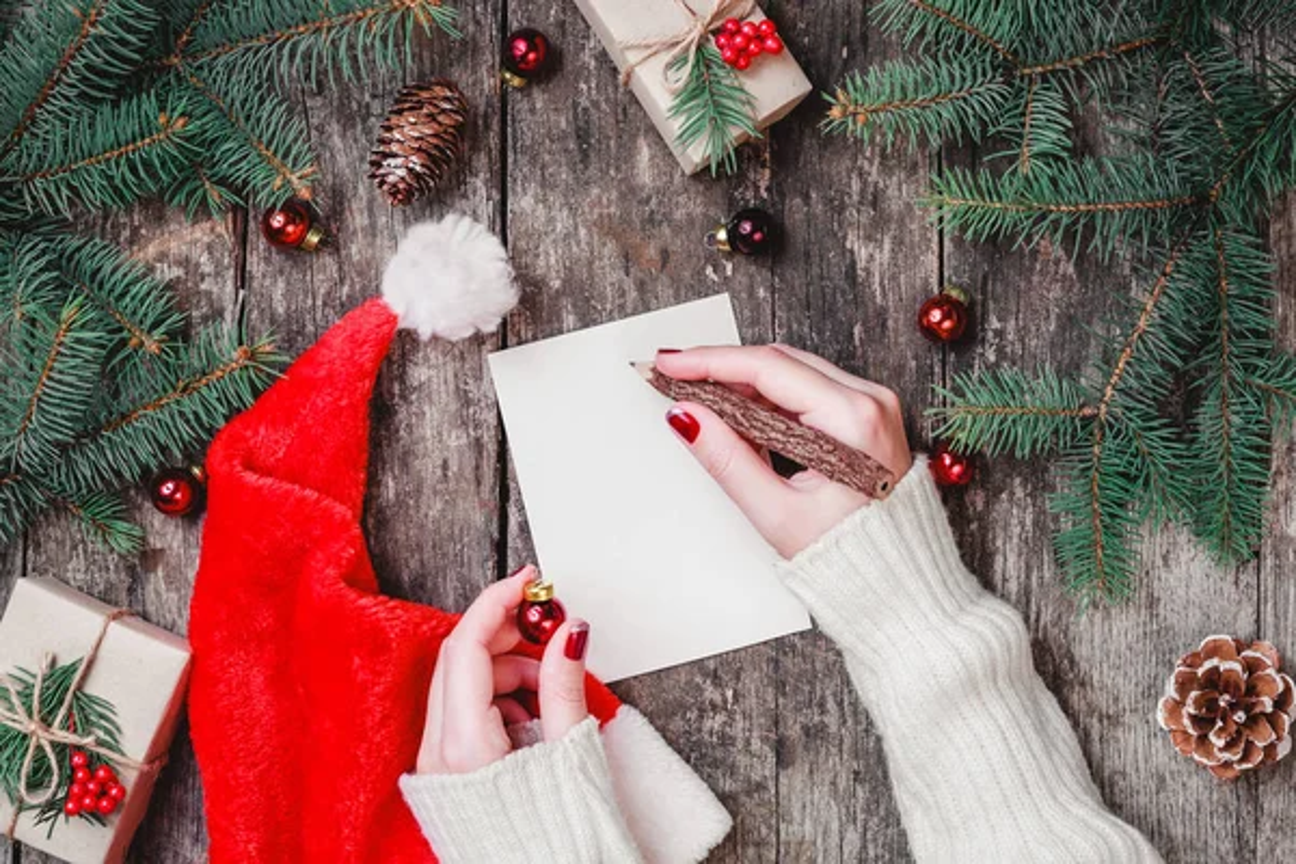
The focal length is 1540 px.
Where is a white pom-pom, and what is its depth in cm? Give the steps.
Location: (450, 279)
Edge pixels: (383, 277), (515, 284)
Span in pixels = √((515 − 383)² + (284 − 277)²) = 132 px
Physical span ≈ 7.9 cm
Distance = focal length × physical span / span in pixels = 1540 × 7.9 / 132 = 92.2 cm
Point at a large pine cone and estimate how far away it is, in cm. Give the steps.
Location: (1230, 707)
Edge pixels: (1215, 636), (1240, 772)
Span in pixels = √((1240 − 1215)² + (772 − 636)²) = 138 px
Physical span ≈ 8.3 cm
Distance = focal length × physical span / span in pixels = 1540 × 8.3 / 138 = 92.6 cm
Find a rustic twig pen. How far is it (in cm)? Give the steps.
Location: (778, 433)
Edge pixels: (633, 363), (893, 487)
Span in pixels = √((893 − 633)² + (487 − 363)²) = 288 px
Physical span ≈ 16.4 cm
Distance = focal length × physical span / span in pixels = 1540 × 16.4 / 288 = 87.7 cm
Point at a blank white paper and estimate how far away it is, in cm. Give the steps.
Location: (633, 497)
Edge pixels: (569, 338), (698, 657)
Span in pixels = √((698 − 569)² + (657 − 338)²) = 344 px
Physical span ≈ 21.5 cm
Distance = focal length × physical span / span in pixels = 1540 × 21.5 / 344 = 96.2 cm
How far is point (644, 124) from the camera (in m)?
0.964
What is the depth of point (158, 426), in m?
0.924
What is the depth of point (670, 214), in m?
0.964
